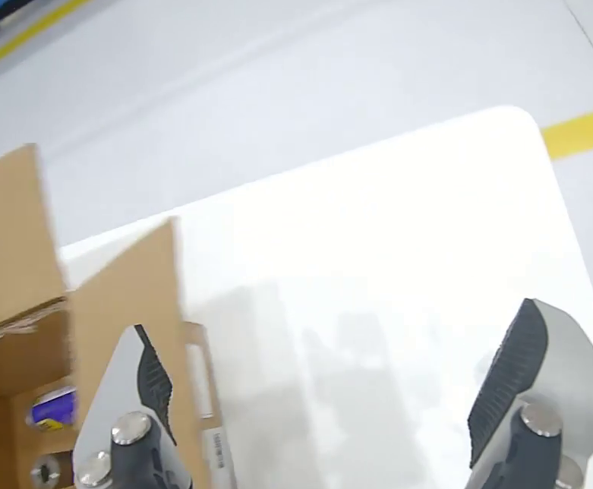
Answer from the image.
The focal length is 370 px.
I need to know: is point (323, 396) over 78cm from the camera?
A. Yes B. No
B. No

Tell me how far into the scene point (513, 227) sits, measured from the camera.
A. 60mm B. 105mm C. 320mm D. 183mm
C. 320mm

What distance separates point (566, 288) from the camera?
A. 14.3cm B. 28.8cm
B. 28.8cm

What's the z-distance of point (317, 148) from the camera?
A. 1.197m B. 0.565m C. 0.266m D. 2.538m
A. 1.197m

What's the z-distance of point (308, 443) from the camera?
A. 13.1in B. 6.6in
A. 13.1in

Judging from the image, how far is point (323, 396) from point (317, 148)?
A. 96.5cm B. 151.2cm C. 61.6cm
A. 96.5cm

